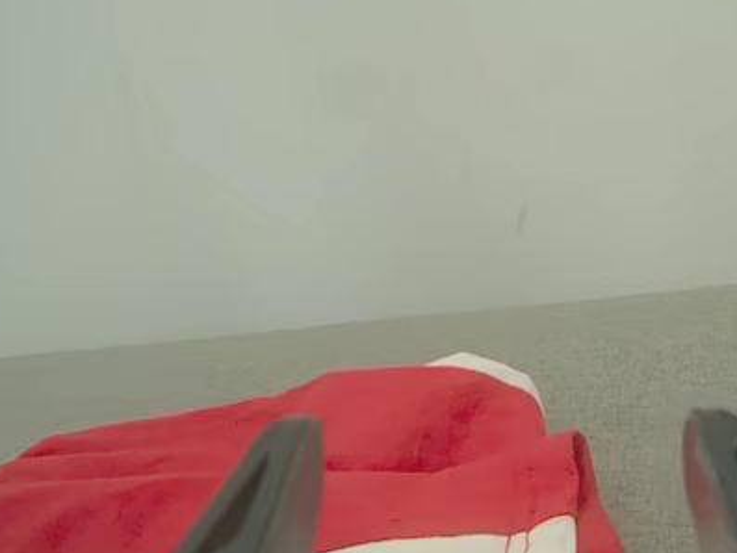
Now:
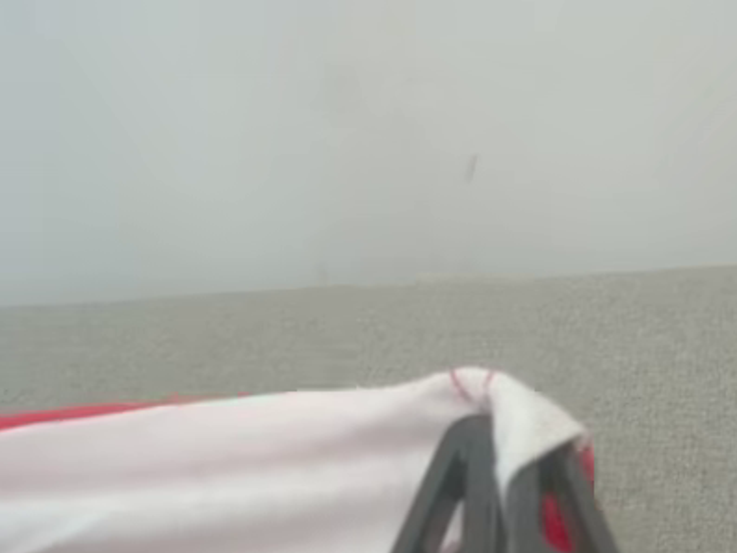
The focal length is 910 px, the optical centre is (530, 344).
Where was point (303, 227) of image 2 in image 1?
[377, 282]
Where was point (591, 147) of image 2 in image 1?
[629, 201]
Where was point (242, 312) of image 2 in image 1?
[351, 329]
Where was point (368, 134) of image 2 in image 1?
[435, 198]
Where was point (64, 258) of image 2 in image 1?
[161, 320]
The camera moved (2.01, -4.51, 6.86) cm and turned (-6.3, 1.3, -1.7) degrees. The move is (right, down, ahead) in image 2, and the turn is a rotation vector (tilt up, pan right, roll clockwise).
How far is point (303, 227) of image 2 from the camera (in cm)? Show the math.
Same point in image 1: (377, 282)
Lens distortion: small
Without the rotation = (377, 282) rotated by (6.3, -1.3, 1.7) degrees = (357, 175)
Parallax in x = 357 − 303 = 54 px
Pixels from centre = 357 − 530 = -173 px
Depth = (focal length × move right − pixels from centre × move ahead) / parallax = (910 × 2.01 − (-173) × 6.86) / 54 = (1829.1 − (-1186.78)) / 54 = 3015.88 / 54 = 55.8 cm
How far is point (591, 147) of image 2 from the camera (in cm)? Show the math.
Same point in image 1: (629, 201)
Lens distortion: small
Without the rotation = (629, 201) rotated by (6.3, -1.3, 1.7) degrees = (616, 99)
Parallax in y = 99 − 147 = -48 px
Pixels from centre = 99 − 344 = -245 px
Depth = (focal length × move down − pixels from centre × move ahead) / parallax = (910 × (-4.51) − (-245) × 6.86) / (-48) = (-4104.1 − (-1680.7)) / (-48) = -2423.4 / (-48) = 50.5 cm
